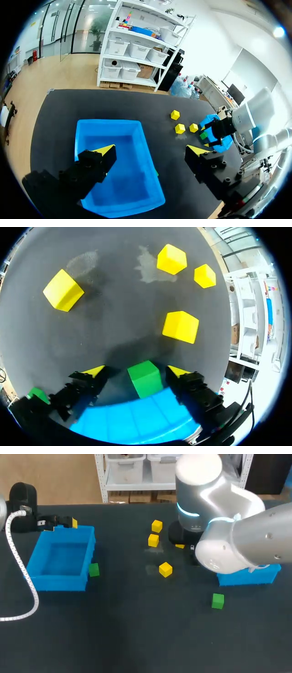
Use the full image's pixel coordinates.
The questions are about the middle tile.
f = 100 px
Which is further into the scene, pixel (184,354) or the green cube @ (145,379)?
pixel (184,354)

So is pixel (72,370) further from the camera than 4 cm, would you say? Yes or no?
Yes

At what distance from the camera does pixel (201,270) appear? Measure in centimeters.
11

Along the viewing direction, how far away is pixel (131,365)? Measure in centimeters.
11

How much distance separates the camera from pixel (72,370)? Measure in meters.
0.09

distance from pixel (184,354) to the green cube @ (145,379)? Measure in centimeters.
8

